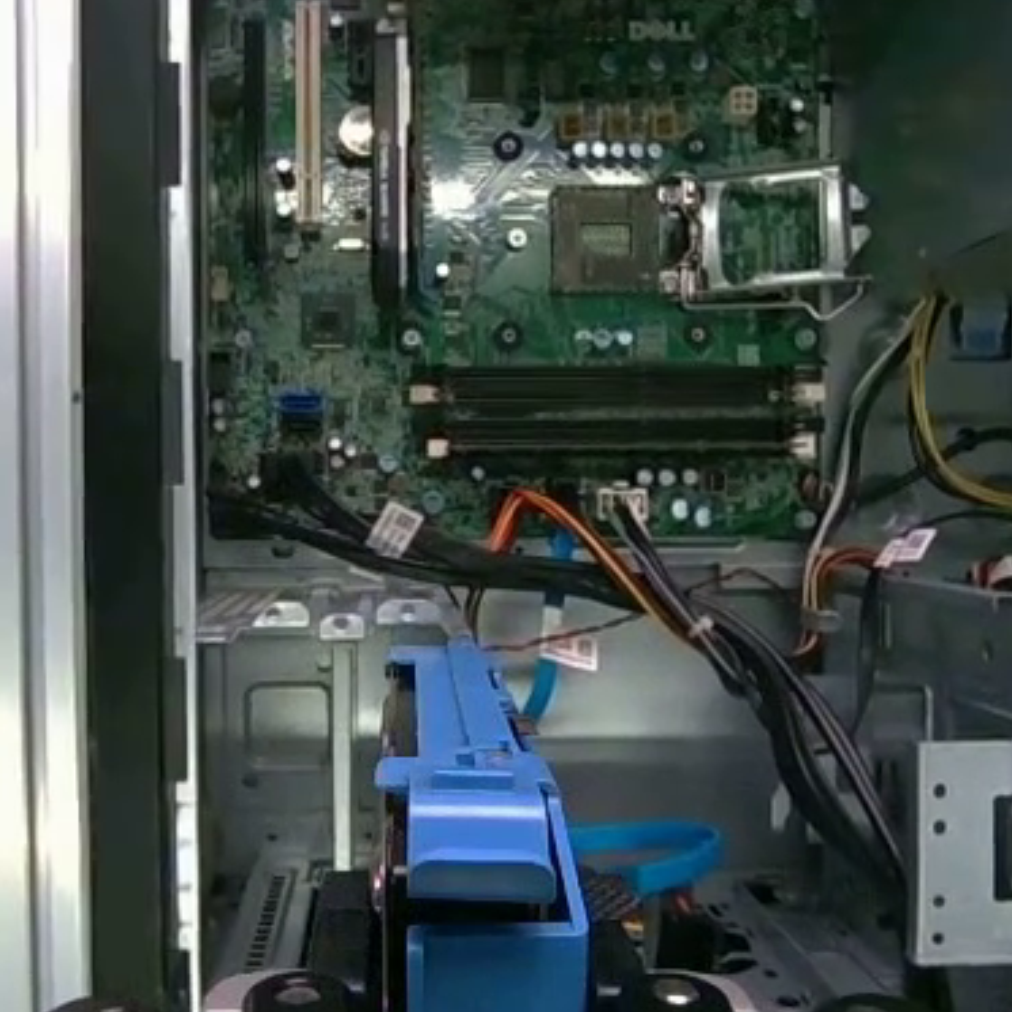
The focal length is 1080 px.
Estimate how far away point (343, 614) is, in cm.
28.8
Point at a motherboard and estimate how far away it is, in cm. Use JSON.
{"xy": [478, 128], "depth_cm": 42.5}
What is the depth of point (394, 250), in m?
0.36
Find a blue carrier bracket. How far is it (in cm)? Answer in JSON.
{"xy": [497, 969], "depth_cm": 12.5}
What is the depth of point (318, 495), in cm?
36.5
